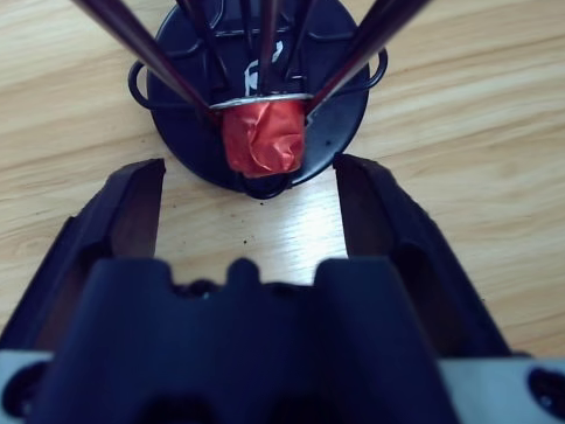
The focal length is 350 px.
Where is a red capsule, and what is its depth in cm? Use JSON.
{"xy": [263, 138], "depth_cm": 12.3}
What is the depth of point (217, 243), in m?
0.18
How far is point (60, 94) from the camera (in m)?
0.18
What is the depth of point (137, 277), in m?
0.06
